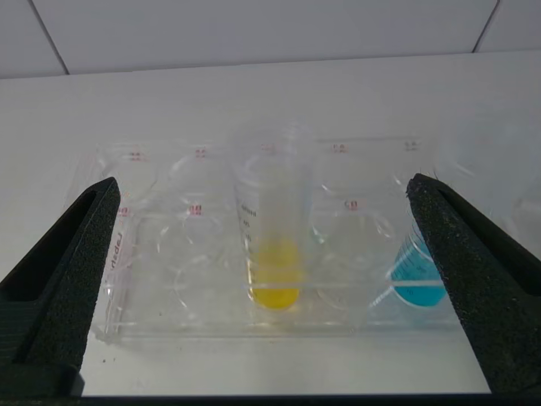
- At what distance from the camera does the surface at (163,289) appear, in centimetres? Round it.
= 22
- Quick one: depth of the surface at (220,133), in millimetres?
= 303
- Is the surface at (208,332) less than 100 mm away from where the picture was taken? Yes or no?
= no
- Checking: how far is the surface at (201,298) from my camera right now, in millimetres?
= 222
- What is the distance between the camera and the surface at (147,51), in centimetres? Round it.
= 34
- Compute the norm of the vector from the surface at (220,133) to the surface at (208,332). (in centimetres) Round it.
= 16
